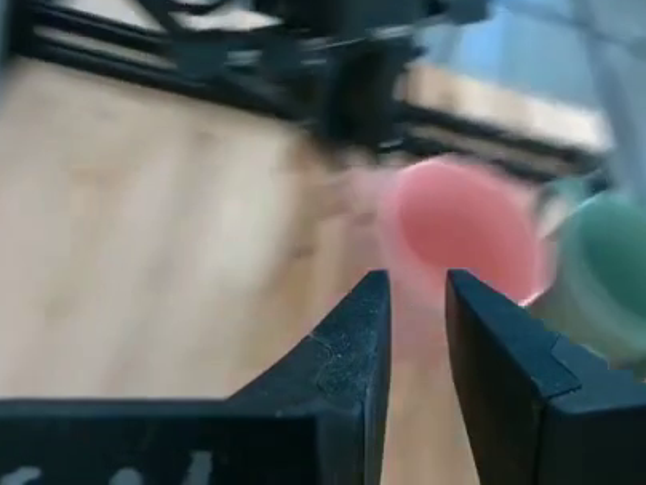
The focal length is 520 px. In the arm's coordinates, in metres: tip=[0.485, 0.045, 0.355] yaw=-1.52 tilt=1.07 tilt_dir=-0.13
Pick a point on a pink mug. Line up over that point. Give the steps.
Pink mug: pixel (458, 229)
Where the gripper would land: below the picture
Gap right in the picture ≈ 0.074 m
Gap up in the picture ≈ 0.112 m
Picture right, in the arm's axes = (cos(yaw), sin(yaw)) = (cos(-1.52), sin(-1.52)) = (0.051, -0.999)
Picture up, in the arm's axes = (-sin(yaw), cos(yaw)) = (0.999, 0.051)
Move = gap right × picture right + gap up × picture up = 0.074 × (0.051, -0.999) + 0.112 × (0.999, 0.051) = (0.116, -0.068) m
Target = tip + move = (0.485, 0.045) + (0.116, -0.068) = (0.601, -0.023) m
Length of the move = √(0.116² + (-0.068)²) = 0.134 m
Already lined up (within 0.02 m)? 0.134 ≥ 0.02, so no
